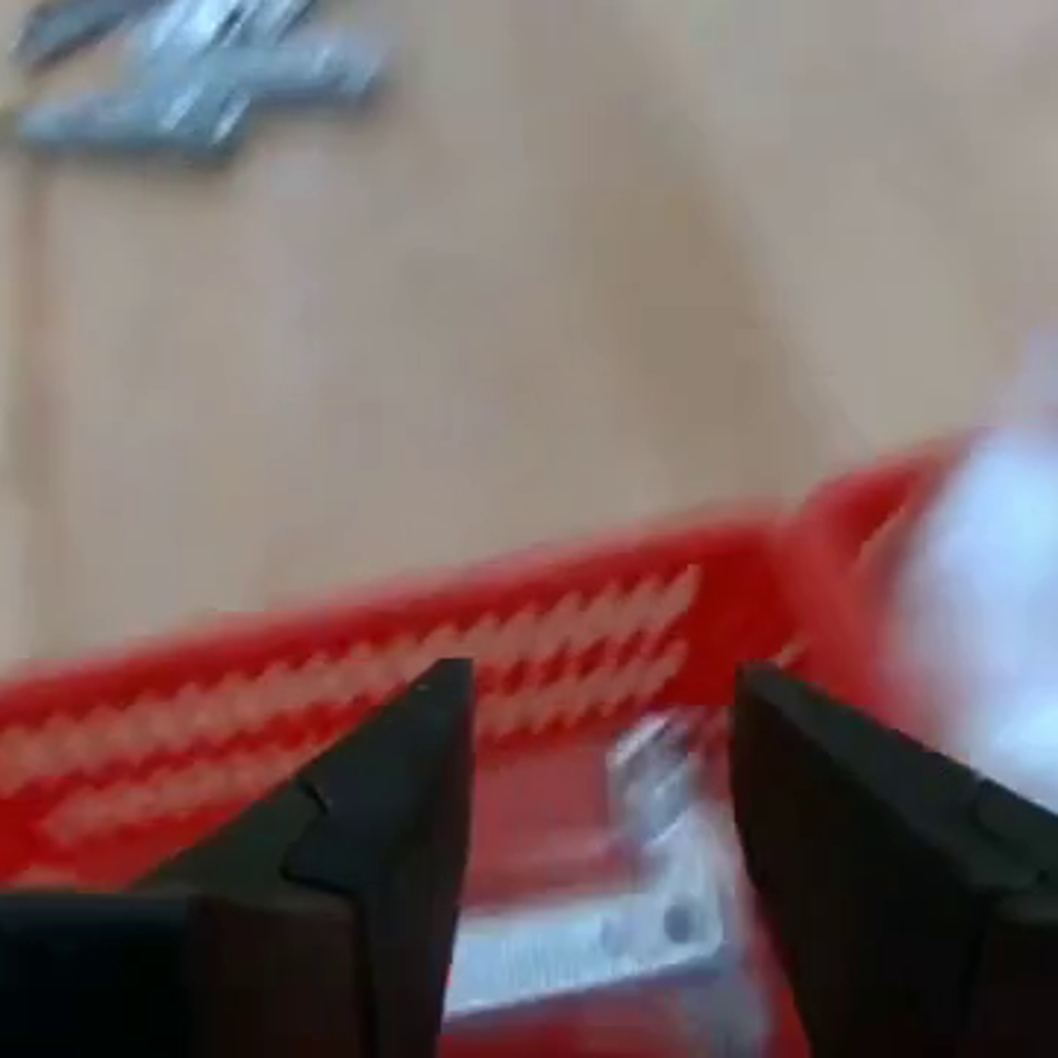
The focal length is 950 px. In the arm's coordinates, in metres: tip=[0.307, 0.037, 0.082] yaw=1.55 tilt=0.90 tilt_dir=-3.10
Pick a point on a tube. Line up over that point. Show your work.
Tube: pixel (653, 856)
Where the gripper would land: (594, 849)
Gap right in the image ≈ 0.011 m
Gap up in the image ≈ -0.002 m
Image right, in the arm's axes = (cos(yaw), sin(yaw)) = (cos(1.55), sin(1.55)) = (0.021, 1.000)
Image up, in the arm's axes = (-sin(yaw), cos(yaw)) = (-1.000, 0.021)
Move = gap right × image right + gap up × image up = 0.011 × (0.021, 1.000) + (-0.002) × (-1.000, 0.021) = (0.002, 0.011) m
Goal = tip + move = (0.307, 0.037) + (0.002, 0.011) = (0.309, 0.048) m
Length of the move = √(0.002² + 0.011²) = 0.011 m
Lined up to begin with (within 0.02 m)? 0.011 < 0.02, so yes
